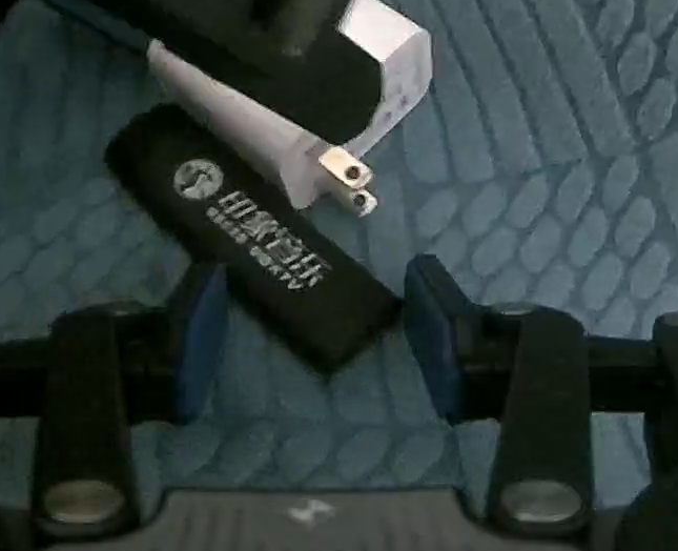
please estimate depth for the surface at (296,368)
Roughly is fine. Roughly 15 cm.
Estimate depth: the black lighter at (261,250). Roughly is fine. Roughly 15 cm.
depth check: the surface at (536,72) beyond the surface at (158,383)? Return a boolean. True
Please tell me whether the surface at (296,344) or the surface at (119,92) is farther from the camera. The surface at (119,92).
Estimate the distance between the camera and the surface at (270,246). Roughly is fine. Roughly 15 cm.
distance camera the surface at (670,41)
Roughly is fine. Roughly 14 cm.
Give the 3D distance separating the surface at (536,72) and the black lighter at (261,250). Roughly is fine. Roughly 7 cm.
